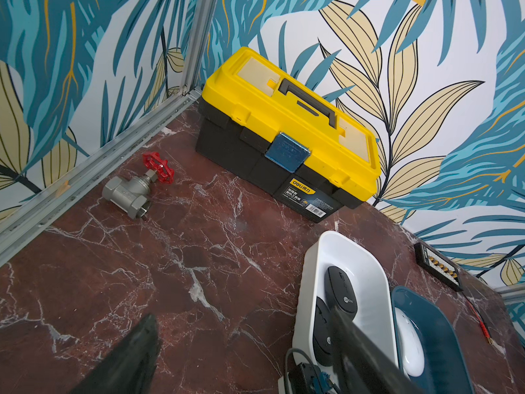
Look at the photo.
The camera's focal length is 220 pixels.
The separation between the fingertips and the black mouse at (339, 290) measures 394 millimeters.
The end effector reaches the toolbox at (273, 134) with its fingertips after moving 53 millimeters to the right, 5 millimeters up and 322 millimeters forward.
Counting only the direction the gripper points, the red handwheel is ahead of the jaw tips by 302 millimeters.
To line up with the red handwheel, the gripper must shift left.
